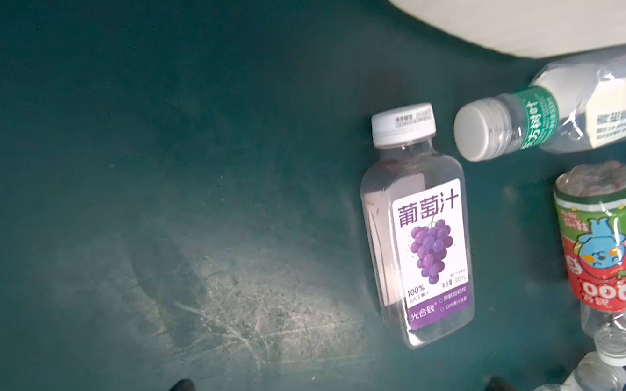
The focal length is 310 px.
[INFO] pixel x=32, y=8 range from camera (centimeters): 16.5
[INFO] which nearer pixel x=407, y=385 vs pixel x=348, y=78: pixel x=348, y=78
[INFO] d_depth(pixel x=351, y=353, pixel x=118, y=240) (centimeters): 5.9
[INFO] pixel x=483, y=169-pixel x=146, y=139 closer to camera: pixel x=146, y=139
